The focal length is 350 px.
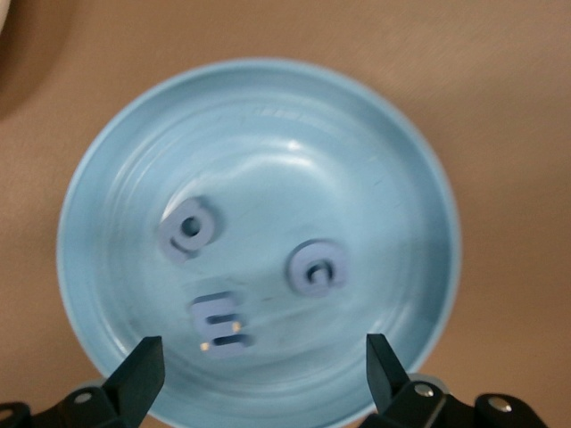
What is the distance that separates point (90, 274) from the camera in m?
0.175

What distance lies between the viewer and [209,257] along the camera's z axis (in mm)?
189

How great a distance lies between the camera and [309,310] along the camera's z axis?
0.198 m

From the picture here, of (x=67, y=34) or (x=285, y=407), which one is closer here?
(x=67, y=34)

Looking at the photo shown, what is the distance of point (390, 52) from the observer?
0.593 feet

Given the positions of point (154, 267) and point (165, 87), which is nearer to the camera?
point (165, 87)

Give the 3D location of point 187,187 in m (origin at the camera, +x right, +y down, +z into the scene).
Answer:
(-0.052, -0.015, 0.181)

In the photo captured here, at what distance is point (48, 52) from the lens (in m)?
0.172

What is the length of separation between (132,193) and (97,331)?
0.239 feet

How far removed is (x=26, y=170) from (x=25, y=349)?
4.14 inches

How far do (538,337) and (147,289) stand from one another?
24.0cm

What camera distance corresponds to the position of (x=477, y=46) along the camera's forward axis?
0.182m

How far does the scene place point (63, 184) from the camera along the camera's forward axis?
0.184 m

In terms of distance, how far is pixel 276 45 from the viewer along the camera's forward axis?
0.177 m

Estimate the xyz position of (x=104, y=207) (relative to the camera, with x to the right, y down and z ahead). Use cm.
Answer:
(-9.2, -0.4, 17.2)

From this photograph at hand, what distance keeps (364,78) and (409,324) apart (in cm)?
13.5

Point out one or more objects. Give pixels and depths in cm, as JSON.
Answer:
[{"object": "blue plate", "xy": [419, 178], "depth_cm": 17.5}]

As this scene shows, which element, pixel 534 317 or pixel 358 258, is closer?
pixel 358 258
